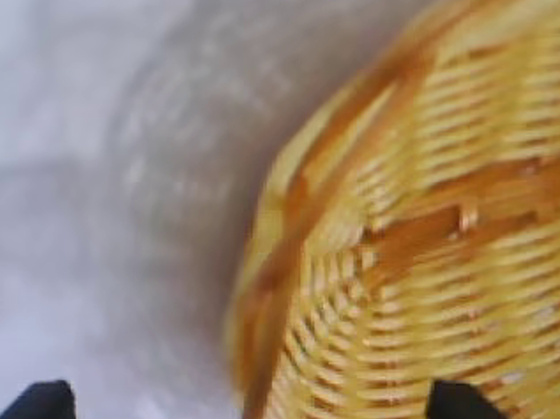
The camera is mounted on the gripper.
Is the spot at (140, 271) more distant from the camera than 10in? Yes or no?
no
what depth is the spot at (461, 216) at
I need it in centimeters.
19.6cm or so.
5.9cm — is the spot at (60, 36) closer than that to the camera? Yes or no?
no
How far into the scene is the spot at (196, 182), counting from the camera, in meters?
Depth: 0.170m.
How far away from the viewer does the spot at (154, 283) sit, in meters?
I'd estimate 0.171m.
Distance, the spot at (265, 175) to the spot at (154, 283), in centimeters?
Approximately 3.0cm.
